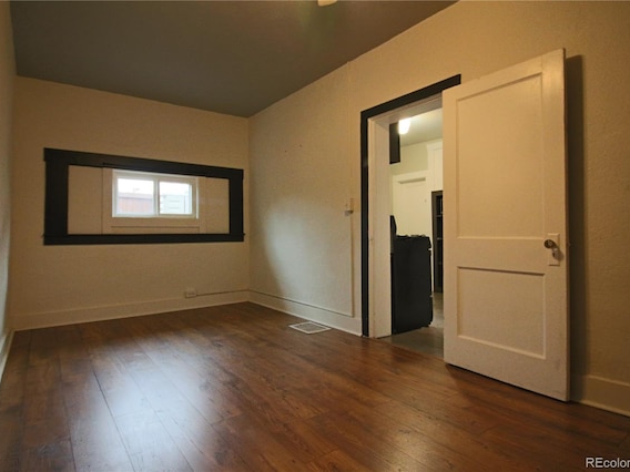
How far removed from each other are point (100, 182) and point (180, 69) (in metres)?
1.59

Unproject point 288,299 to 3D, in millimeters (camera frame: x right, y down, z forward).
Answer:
(-319, 770, 4308)

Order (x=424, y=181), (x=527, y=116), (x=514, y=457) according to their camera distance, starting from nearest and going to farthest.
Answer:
(x=514, y=457) < (x=527, y=116) < (x=424, y=181)

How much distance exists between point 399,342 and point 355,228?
110 cm

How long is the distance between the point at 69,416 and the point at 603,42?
3.42 meters

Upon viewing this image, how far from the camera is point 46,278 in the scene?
364cm

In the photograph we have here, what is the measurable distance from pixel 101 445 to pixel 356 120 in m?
3.03

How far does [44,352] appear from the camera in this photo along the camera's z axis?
2795 millimetres

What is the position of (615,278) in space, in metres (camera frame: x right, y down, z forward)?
(1.57, 0.22, 1.93)

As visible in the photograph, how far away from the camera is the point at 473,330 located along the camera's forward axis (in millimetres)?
2421

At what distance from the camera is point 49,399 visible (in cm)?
199

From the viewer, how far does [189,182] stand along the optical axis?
464cm

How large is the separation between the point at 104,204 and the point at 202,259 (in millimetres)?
1316

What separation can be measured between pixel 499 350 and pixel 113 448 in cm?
217

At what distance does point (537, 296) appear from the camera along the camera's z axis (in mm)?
2109

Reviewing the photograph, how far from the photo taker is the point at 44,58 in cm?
319

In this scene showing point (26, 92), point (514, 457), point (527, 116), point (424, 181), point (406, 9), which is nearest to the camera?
point (514, 457)

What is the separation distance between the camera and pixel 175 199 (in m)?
4.56

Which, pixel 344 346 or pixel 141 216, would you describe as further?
pixel 141 216

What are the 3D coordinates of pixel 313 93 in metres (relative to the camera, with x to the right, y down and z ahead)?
(-0.02, -1.55, 3.88)

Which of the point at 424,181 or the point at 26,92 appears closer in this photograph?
the point at 26,92

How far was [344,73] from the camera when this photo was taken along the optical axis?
11.5 feet
